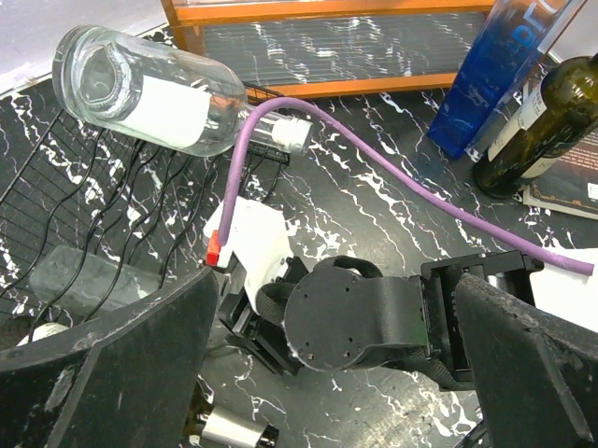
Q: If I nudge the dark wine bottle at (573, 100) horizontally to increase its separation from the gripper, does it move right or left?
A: right
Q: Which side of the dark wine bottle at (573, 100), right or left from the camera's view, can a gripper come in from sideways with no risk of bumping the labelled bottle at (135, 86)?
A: right
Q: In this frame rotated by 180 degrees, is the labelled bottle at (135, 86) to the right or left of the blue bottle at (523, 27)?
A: right
